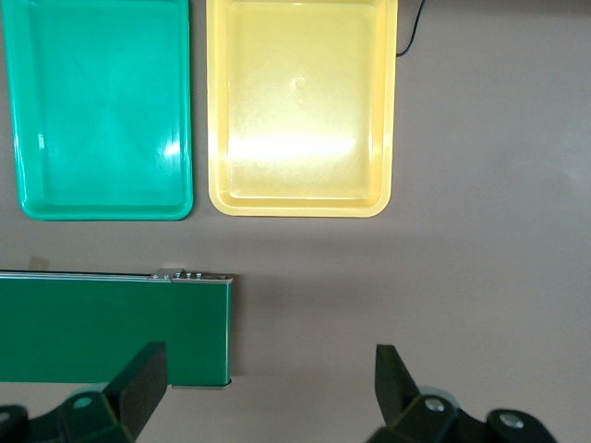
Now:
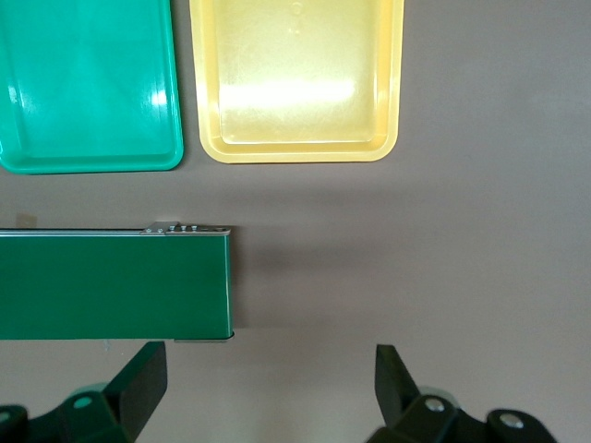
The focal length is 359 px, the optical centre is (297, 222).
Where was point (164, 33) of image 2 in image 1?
[183, 100]
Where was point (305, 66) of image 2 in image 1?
[307, 131]
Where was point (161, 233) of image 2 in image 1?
[166, 280]
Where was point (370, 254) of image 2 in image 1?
[365, 305]
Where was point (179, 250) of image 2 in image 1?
[183, 296]
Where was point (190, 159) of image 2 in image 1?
[198, 210]
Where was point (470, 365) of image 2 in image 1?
hidden
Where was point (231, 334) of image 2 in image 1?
[228, 381]
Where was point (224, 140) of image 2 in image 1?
[231, 194]
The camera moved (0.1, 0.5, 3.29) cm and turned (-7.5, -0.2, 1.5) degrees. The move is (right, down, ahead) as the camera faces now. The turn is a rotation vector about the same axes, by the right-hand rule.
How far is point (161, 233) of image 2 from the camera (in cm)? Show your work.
Same point in image 1: (166, 280)
Lens distortion: small
With the camera's turn undone = (166, 280) rotated by (7.5, 0.2, -1.5) degrees = (170, 236)
Shift in x = 170 - 161 = 9 px, too small to triangulate
Estimated depth ≈ 46.1 cm
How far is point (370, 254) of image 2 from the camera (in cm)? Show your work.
Same point in image 1: (365, 305)
Lens distortion: small
With the camera's turn undone = (365, 305) rotated by (7.5, 0.2, -1.5) degrees = (366, 255)
Shift in x = 366 - 370 = -4 px, too small to triangulate
Estimated depth ≈ 54.3 cm
